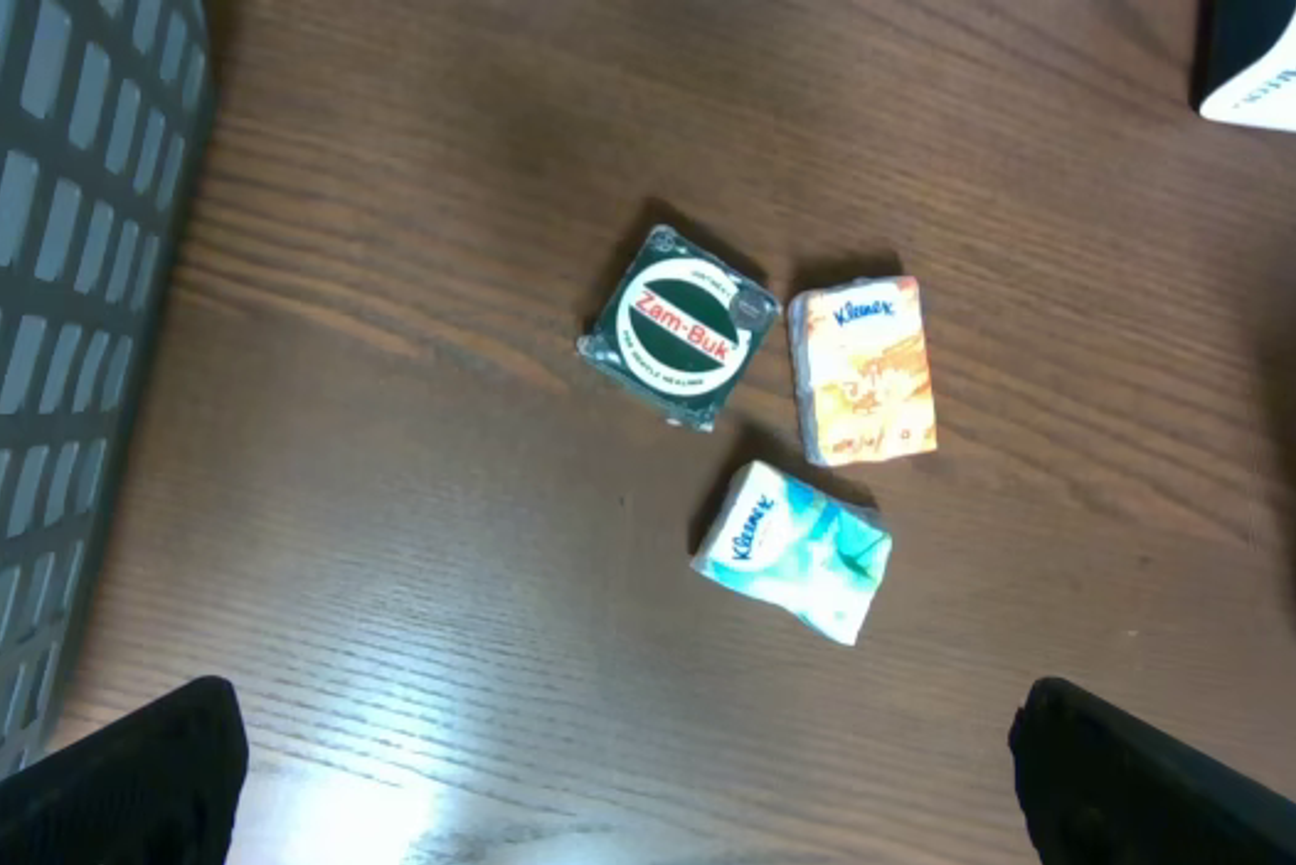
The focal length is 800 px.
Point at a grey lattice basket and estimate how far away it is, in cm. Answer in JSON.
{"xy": [20, 107], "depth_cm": 17.8}
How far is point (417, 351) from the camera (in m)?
0.333
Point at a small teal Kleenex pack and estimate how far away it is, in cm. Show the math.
Location: (794, 550)
Endpoints: (722, 512), (875, 586)
Apparent span = √((875 - 722)² + (586 - 512)²) = 170 px
Actual span ≈ 7.2 cm
Depth = focal length × actual span / apparent span = 800 × 7.2 / 170 = 33.9 cm
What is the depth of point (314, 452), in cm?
32.8
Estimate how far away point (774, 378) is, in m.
0.355
